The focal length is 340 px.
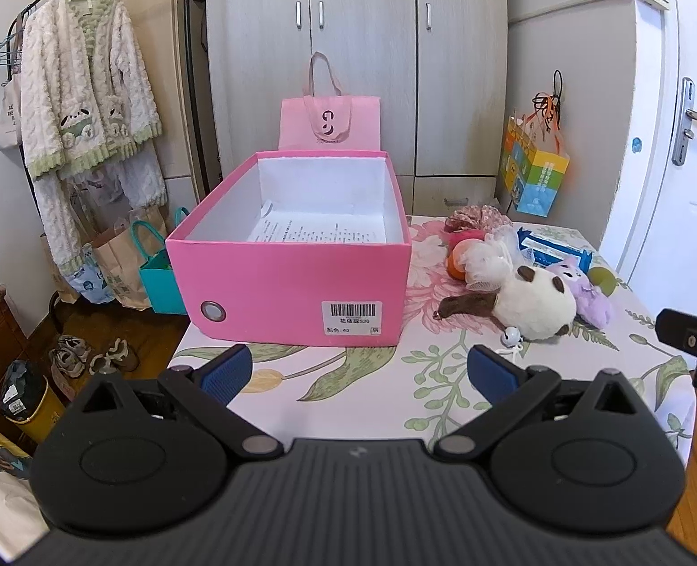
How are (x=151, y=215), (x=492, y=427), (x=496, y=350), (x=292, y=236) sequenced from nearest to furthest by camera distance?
(x=492, y=427) < (x=496, y=350) < (x=292, y=236) < (x=151, y=215)

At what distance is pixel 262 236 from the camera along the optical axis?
1.572 ft

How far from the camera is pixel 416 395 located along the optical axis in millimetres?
262

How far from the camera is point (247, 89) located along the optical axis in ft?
3.114

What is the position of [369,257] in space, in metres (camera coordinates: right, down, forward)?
(0.016, -0.019, 0.247)

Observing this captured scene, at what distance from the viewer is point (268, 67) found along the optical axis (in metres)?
0.912

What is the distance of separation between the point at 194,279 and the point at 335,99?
882 millimetres

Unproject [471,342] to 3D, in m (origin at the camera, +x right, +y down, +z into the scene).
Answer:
(0.119, 0.059, 0.308)

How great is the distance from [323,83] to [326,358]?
3.217 feet

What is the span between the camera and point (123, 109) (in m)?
0.862

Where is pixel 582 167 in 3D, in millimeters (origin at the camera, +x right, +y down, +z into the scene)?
(590, -286, 659)

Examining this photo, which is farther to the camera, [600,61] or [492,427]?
[600,61]

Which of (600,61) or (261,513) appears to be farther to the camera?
(600,61)

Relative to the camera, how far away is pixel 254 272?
10.20 inches

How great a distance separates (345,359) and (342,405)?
50mm

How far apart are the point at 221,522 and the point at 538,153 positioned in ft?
2.976

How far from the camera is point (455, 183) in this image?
1.203 metres

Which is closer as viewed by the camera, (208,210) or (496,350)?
(496,350)

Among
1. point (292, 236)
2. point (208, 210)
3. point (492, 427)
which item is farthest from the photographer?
point (292, 236)

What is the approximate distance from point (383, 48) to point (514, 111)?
0.521 metres

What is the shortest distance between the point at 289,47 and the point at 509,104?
81.8 cm

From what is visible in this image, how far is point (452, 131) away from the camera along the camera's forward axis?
1081mm

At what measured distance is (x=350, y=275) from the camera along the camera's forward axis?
257mm
